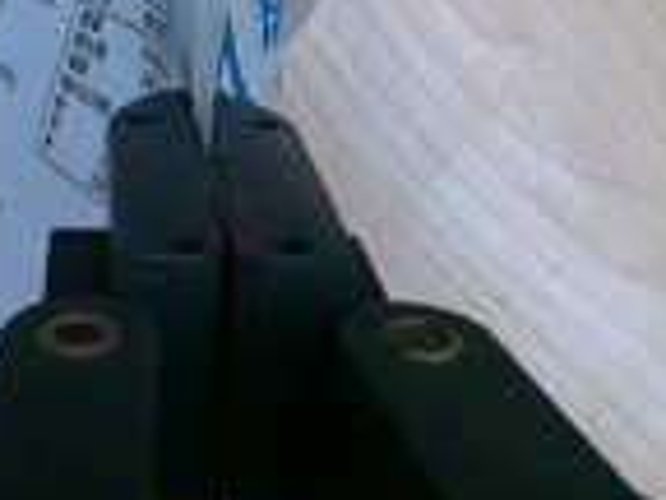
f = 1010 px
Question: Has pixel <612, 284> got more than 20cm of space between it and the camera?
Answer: Yes

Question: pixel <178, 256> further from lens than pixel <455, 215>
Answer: No

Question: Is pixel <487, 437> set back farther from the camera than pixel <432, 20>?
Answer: No

